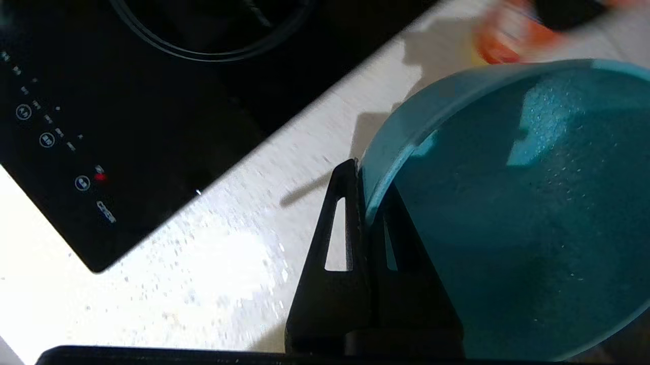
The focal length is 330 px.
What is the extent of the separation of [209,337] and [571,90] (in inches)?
12.96

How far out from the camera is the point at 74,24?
0.958ft

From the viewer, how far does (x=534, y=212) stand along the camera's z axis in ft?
0.53

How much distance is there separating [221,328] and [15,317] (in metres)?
0.18

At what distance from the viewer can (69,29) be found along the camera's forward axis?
0.29m

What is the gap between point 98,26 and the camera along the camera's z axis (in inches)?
11.55

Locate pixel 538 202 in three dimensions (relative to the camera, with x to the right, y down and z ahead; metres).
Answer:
(0.106, 0.008, 0.162)

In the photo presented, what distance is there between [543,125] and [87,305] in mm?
382

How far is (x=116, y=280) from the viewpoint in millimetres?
305

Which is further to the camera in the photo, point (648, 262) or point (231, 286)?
point (231, 286)

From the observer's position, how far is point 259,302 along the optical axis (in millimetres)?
311

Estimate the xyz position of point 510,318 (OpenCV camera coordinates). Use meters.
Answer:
(0.086, 0.061, 0.151)

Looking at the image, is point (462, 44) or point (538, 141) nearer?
point (538, 141)

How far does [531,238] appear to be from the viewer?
0.16 meters

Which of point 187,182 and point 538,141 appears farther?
point 187,182

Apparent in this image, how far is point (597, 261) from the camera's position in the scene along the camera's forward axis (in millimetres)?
144

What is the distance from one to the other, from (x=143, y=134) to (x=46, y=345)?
0.21m

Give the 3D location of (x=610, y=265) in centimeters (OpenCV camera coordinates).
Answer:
(12.3, 3.5, 14.1)

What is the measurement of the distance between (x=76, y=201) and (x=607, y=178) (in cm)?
38.4

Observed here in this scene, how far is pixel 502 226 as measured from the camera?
0.548 feet
